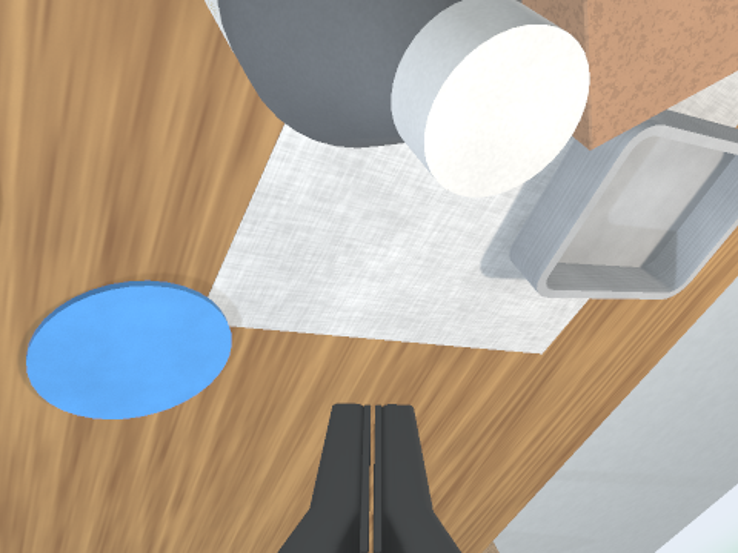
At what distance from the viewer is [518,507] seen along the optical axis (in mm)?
717

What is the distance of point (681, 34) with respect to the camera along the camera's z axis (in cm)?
21.7

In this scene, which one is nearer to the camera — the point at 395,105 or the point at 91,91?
the point at 395,105

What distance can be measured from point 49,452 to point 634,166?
0.392 metres

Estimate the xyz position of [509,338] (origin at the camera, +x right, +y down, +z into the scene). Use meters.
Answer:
(0.107, 0.047, 0.460)

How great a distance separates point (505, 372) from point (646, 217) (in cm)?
16.2

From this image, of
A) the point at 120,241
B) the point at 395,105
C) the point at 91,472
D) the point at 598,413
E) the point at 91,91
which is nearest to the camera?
the point at 395,105

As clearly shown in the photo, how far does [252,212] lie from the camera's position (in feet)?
0.966

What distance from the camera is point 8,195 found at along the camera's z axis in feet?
0.802

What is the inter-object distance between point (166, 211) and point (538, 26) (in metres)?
0.222

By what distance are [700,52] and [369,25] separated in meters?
0.179

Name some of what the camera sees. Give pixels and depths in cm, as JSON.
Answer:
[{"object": "tray", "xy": [643, 209], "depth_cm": 41.0}, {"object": "coaster", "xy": [128, 349], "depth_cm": 31.7}]

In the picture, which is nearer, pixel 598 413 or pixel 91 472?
pixel 91 472

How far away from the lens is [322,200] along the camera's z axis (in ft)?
1.003

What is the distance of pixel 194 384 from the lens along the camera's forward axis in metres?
0.354

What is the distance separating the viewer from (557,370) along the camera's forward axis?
1.721ft

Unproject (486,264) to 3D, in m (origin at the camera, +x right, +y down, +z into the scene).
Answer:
(0.076, -0.007, 0.390)

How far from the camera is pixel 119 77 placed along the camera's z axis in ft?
0.757
